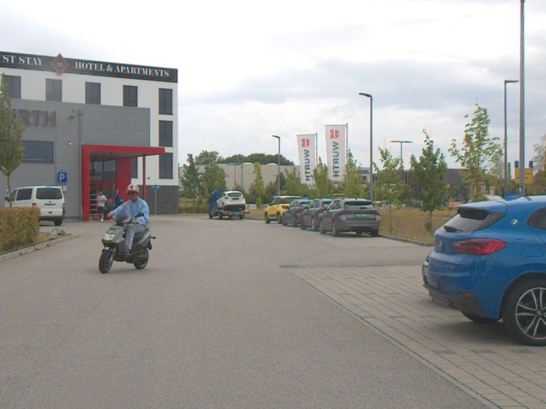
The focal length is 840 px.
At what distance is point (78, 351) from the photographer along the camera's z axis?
794cm

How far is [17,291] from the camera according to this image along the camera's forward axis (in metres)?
12.9

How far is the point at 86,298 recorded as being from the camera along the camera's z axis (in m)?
12.0

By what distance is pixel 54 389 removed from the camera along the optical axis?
6.46 meters

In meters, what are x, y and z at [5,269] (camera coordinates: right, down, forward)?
(-5.40, 1.26, 16.59)

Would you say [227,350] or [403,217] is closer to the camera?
[227,350]

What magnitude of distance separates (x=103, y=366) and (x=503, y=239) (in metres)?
4.42

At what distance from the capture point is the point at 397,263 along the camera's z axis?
747 inches

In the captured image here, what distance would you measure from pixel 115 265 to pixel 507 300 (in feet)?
30.6

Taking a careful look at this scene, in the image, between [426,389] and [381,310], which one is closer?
[426,389]

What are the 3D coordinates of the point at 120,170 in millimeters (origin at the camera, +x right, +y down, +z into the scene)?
(-10139, -2166, 55210)

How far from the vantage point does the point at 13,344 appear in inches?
324

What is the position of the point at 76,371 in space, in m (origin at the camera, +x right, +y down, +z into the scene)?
(-1.67, 1.36, 7.05)

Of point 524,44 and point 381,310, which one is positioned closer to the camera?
point 381,310

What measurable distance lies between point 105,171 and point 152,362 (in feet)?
158

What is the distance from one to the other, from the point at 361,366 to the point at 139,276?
865 centimetres

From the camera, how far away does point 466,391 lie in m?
6.80

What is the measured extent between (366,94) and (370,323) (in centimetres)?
2843

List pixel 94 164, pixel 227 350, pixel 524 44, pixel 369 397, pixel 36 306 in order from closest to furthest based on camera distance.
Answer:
pixel 369 397 < pixel 227 350 < pixel 36 306 < pixel 524 44 < pixel 94 164

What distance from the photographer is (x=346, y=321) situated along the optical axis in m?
10.4

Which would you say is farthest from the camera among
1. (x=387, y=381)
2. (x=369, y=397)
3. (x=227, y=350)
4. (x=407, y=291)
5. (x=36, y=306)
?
(x=407, y=291)

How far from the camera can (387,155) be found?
49.9 meters

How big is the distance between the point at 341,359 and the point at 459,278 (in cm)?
205
